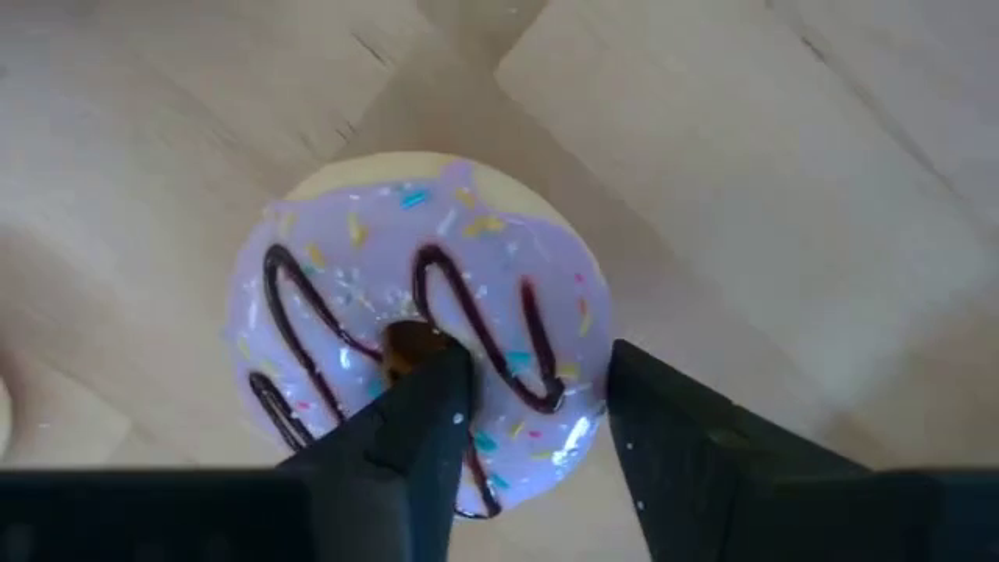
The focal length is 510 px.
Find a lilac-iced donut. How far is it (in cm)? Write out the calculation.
Pixel: (415, 313)
Edge pixels: (239, 251), (606, 391)
Span in the image = √((606 − 239)² + (391 − 251)²) = 393 px
Physical span ≈ 7.4 cm
Distance = focal length × physical span / span in the image = 510 × 7.4 / 393 = 9.6 cm
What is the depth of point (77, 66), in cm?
10.9
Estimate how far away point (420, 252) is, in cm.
8.5
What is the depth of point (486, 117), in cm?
10.4
